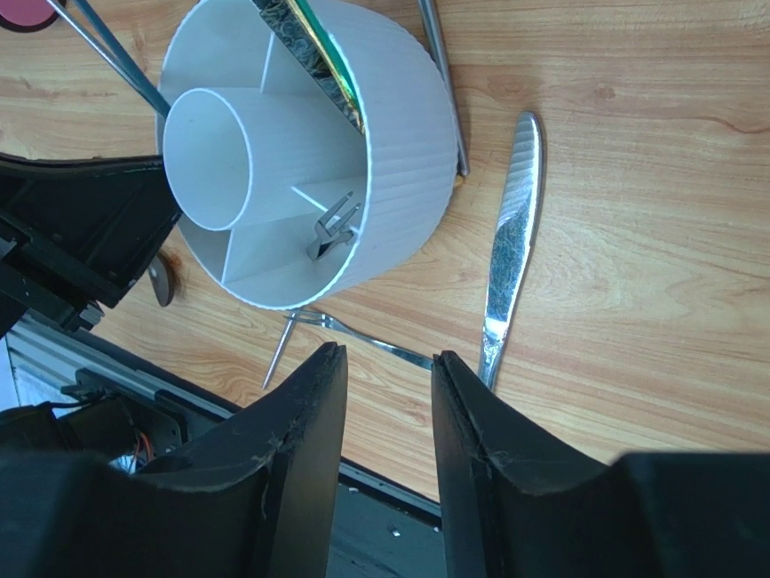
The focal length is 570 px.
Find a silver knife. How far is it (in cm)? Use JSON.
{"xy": [510, 247], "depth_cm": 30.3}
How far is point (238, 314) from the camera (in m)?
0.46
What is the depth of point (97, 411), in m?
0.57
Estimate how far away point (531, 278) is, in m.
0.30
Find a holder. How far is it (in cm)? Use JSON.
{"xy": [403, 140], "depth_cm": 24.5}
